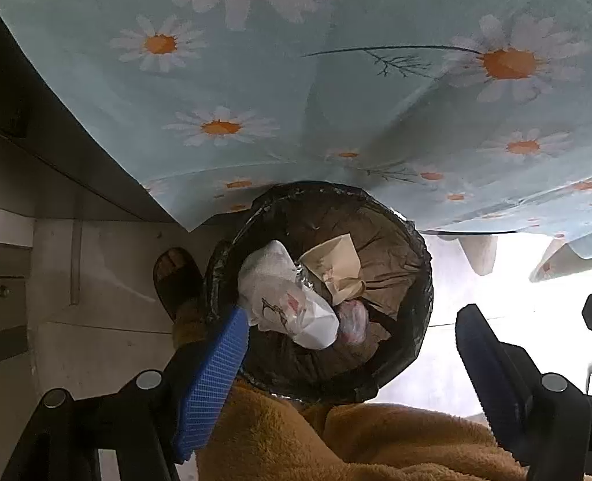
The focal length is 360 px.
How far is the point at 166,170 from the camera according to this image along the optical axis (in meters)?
0.254

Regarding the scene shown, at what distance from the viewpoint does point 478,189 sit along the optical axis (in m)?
0.291

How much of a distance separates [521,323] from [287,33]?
1218 millimetres

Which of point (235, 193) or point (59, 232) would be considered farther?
point (59, 232)

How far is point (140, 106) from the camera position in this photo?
15.2cm

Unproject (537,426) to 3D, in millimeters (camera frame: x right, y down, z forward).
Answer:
(53, 45, 60)

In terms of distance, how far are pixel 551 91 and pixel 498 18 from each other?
0.191ft

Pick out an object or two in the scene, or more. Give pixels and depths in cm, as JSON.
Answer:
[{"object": "black-lined bin", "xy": [411, 296], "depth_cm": 40.5}]

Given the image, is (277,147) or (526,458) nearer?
(526,458)

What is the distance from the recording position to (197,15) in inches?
3.66

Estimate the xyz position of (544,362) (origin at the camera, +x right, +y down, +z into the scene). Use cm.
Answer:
(86.9, 46.1, 100.3)

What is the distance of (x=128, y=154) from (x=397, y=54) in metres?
0.174

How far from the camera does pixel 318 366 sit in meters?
0.413

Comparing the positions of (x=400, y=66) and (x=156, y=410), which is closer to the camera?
(x=156, y=410)

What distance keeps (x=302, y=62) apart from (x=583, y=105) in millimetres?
130

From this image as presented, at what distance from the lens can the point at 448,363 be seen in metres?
0.961

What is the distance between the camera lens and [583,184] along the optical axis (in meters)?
0.235

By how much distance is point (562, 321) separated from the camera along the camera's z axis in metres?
1.019
